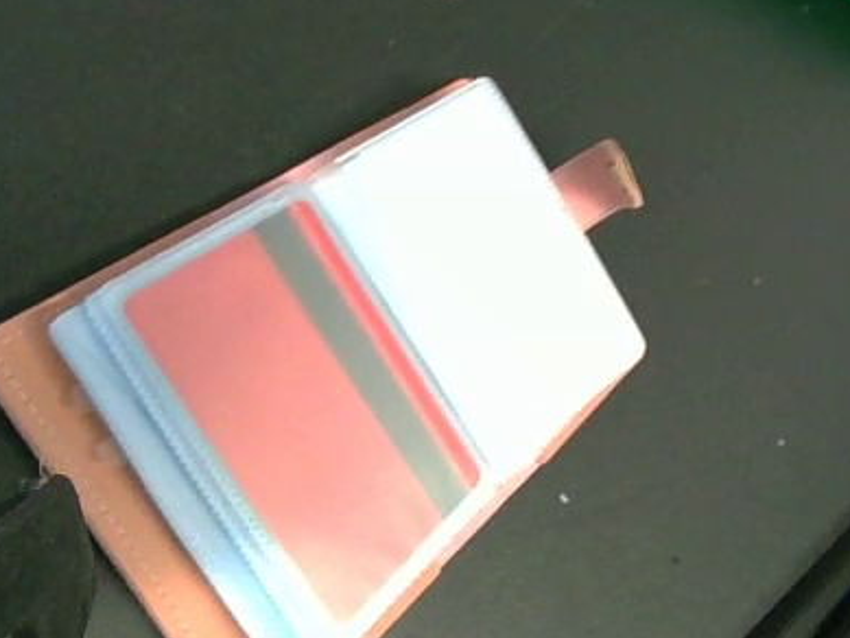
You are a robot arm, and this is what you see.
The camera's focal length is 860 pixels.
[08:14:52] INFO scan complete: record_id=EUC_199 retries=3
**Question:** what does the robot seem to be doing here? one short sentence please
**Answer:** it seems to be handling an open card holder on a dark surface.

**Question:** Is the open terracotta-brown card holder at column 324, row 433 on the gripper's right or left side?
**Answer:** Left

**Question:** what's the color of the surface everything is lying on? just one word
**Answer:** black

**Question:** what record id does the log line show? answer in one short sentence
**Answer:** the record id is EUC_199.

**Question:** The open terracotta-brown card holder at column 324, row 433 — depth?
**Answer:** 19.6 centimetres

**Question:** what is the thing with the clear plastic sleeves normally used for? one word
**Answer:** storage

